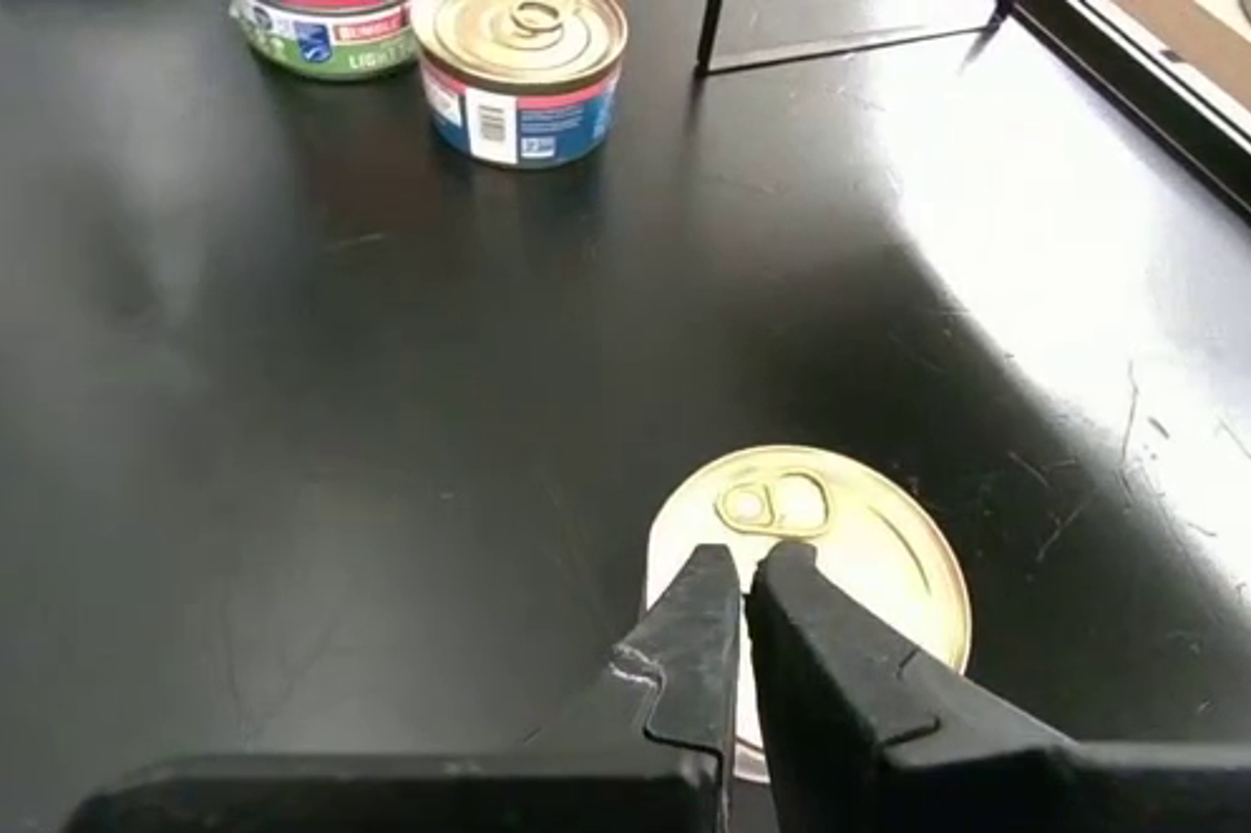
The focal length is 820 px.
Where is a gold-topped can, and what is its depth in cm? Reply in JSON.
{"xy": [522, 54], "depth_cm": 31.8}
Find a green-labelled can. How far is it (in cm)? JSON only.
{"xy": [338, 46], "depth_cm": 33.9}
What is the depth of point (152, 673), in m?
0.214
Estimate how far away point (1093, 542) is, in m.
0.282
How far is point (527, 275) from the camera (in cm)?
31.1
